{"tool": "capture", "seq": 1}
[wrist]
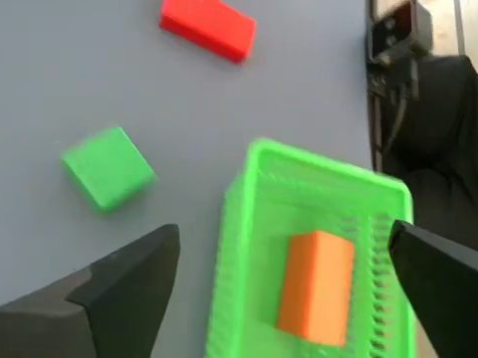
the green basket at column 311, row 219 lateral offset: 0.033 m to the right
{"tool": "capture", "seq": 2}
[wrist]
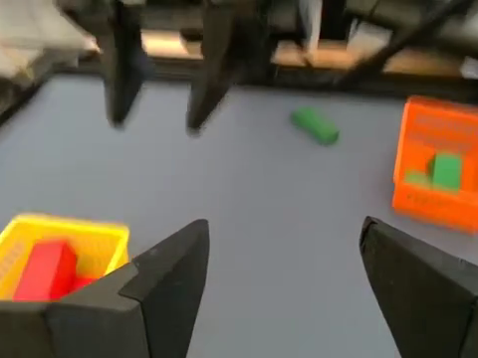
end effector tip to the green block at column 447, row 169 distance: 0.348 m
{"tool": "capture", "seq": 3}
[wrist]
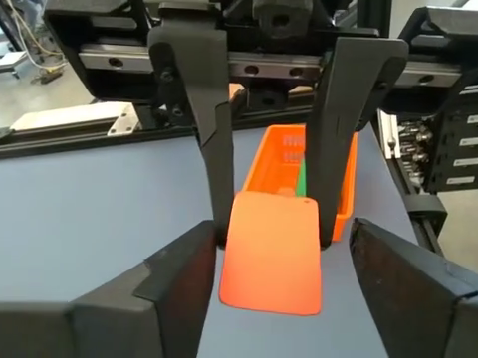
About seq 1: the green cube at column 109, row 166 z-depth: 0.161 m
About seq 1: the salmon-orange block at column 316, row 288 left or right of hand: right
